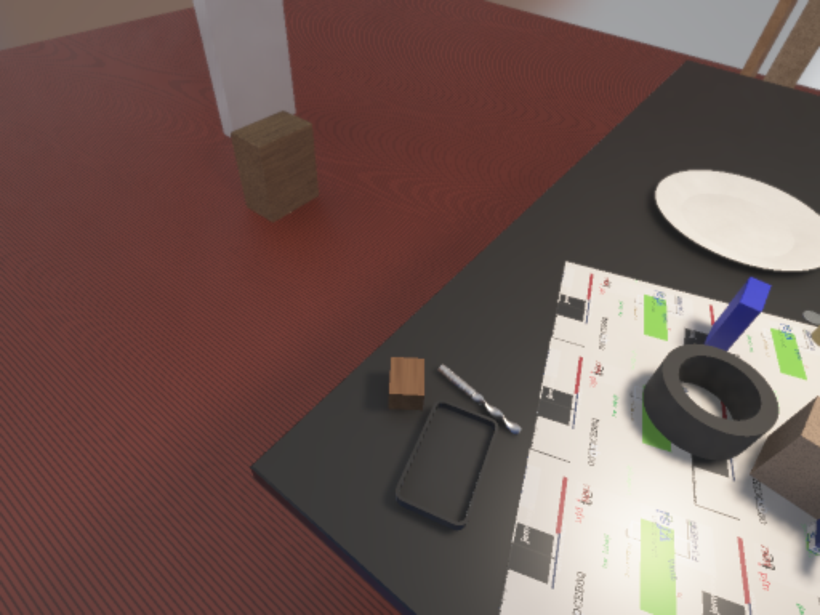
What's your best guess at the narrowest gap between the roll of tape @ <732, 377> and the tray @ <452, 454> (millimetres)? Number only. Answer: 164
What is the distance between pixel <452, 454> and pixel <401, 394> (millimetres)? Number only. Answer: 74
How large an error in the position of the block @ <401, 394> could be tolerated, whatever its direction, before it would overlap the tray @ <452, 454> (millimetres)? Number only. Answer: 10
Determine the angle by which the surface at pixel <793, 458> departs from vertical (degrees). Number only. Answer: 0
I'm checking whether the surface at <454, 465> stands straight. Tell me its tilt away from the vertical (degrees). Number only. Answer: 90
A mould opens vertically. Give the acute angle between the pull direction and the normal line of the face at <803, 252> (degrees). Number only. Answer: 19
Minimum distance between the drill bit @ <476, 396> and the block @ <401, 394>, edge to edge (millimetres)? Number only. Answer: 16
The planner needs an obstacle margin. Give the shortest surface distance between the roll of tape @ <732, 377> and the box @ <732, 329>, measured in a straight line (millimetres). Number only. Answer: 40
